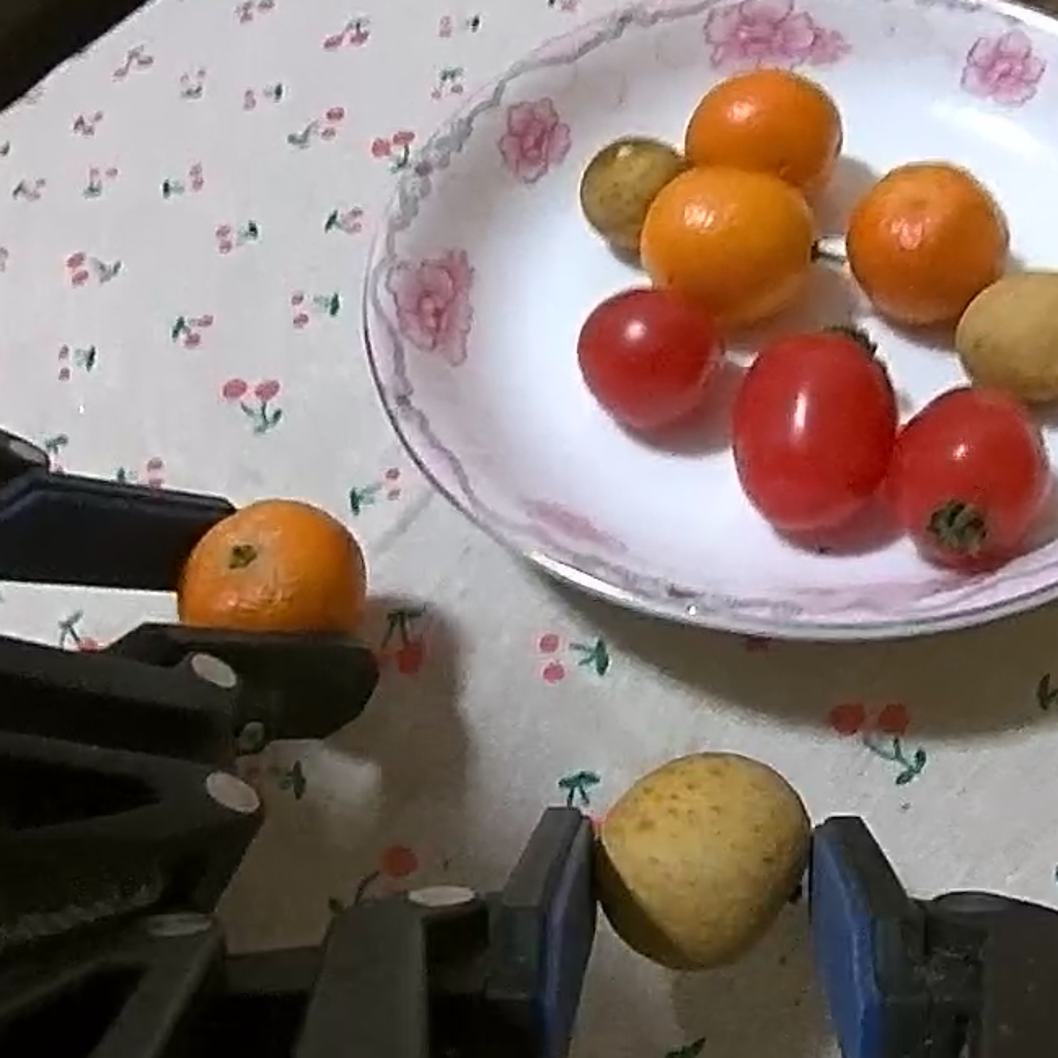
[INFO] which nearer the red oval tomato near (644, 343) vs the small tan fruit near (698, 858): the small tan fruit
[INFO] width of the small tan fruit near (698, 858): 2.3 cm
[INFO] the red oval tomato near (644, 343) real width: 2.7 cm
